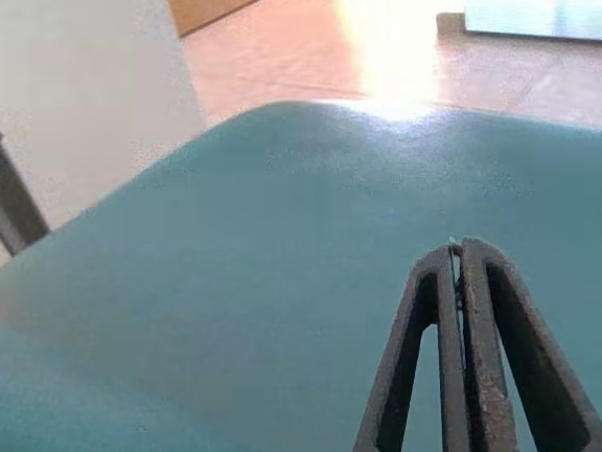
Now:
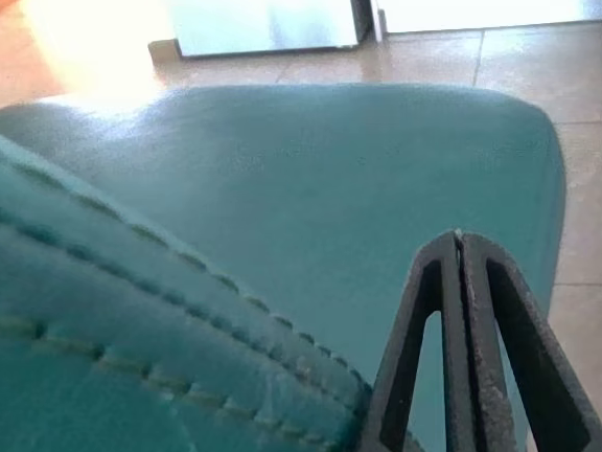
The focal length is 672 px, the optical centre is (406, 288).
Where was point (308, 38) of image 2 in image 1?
[590, 29]
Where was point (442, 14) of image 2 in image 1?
out of view
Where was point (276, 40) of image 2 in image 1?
[558, 27]
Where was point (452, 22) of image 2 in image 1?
out of view
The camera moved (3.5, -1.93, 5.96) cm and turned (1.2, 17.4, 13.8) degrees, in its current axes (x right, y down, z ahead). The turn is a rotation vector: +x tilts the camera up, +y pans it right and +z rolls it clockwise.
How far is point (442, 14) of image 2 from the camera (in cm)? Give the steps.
Same point in image 1: out of view, so can't triangulate
Depth by eye ~ 198.3 cm
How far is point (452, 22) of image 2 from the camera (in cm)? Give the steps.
Same point in image 1: out of view, so can't triangulate
Depth by eye ~ 199.0 cm
